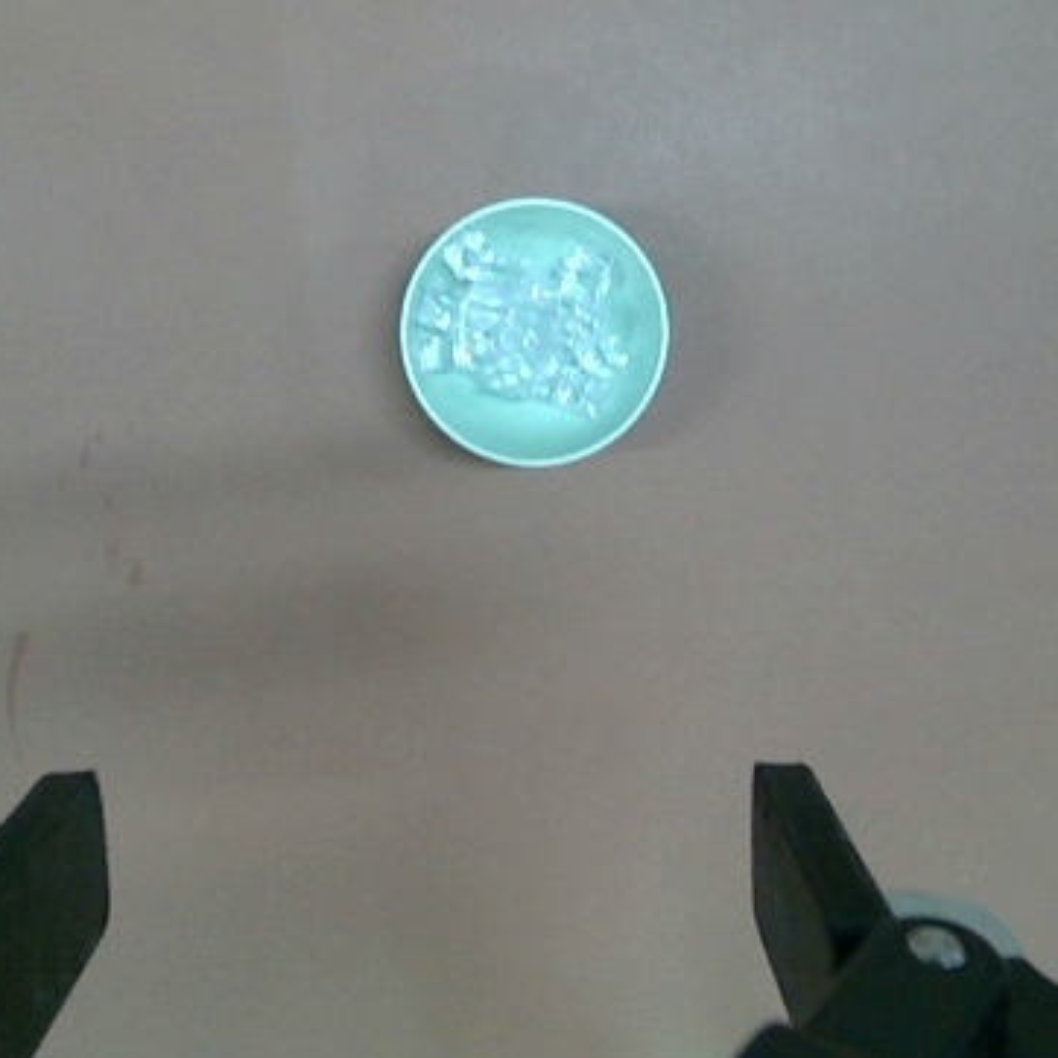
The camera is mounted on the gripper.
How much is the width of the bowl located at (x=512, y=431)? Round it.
The bowl located at (x=512, y=431) measures 5 in across.
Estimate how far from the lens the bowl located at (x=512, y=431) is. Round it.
The bowl located at (x=512, y=431) lies at roughly 24 in from the camera.
